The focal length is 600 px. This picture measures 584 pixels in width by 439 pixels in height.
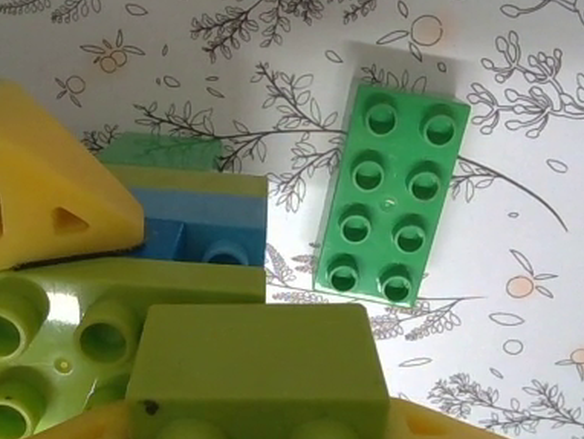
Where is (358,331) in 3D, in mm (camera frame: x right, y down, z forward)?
(9, 16, 85)

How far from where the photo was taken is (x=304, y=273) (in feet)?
0.668

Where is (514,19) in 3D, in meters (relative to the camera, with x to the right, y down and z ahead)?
(0.064, -0.058, 0.176)

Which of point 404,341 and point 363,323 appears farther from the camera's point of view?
point 404,341

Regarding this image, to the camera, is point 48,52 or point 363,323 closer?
point 363,323

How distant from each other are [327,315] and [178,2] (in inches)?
4.87

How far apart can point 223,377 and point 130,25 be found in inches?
5.30

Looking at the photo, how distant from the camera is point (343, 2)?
175mm

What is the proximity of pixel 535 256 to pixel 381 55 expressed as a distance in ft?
0.272

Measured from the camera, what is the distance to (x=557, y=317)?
0.682 ft

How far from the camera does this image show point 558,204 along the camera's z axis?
194 millimetres

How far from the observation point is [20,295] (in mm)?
89

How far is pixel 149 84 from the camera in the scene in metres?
0.183

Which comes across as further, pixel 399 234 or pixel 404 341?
pixel 404 341

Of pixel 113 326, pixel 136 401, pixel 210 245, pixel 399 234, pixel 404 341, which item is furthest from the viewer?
pixel 404 341

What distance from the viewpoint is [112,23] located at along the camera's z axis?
6.96 inches

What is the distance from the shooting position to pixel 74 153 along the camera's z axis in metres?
0.101

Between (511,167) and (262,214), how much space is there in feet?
0.334

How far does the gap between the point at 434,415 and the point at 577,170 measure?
13.3 cm

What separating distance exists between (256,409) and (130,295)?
0.029 m

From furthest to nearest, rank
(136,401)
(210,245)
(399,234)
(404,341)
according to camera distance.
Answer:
(404,341), (399,234), (210,245), (136,401)

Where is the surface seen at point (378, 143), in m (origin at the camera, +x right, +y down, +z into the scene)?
(0.024, -0.021, 0.169)

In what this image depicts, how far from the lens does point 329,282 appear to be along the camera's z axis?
179 millimetres
